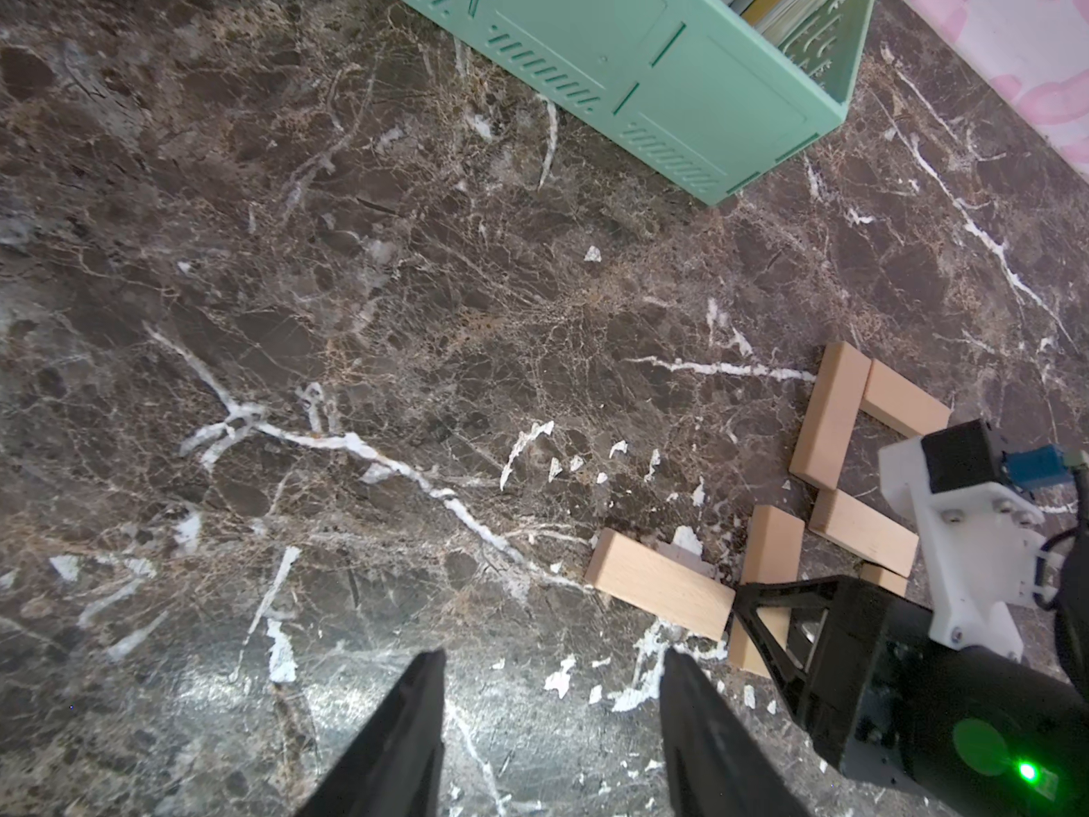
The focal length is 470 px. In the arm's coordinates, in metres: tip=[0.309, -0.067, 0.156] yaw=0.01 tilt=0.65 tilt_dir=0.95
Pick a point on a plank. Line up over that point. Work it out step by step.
Plank: at (632, 573)
Going straight down, the gripper lands at: (435, 541)
Gap right in the picture ≈ 0.100 m
Gap up in the picture ≈ -0.022 m
Picture right, in the arm's axes = (cos(yaw), sin(yaw)) = (cos(0.01), sin(0.01)) = (1.000, 0.010)
Picture up, in the arm's axes = (-sin(yaw), cos(yaw)) = (-0.010, 1.000)
Move = gap right × picture right + gap up × picture up = 0.100 × (1.000, 0.010) + (-0.022) × (-0.010, 1.000) = (0.100, -0.021) m
Target = tip + move = (0.309, -0.067) + (0.100, -0.021) = (0.409, -0.088) m
Distance to move = √(0.100² + (-0.021)²) = 0.102 m
Lined up already (within 0.02 m)? 0.102 ≥ 0.02, so no
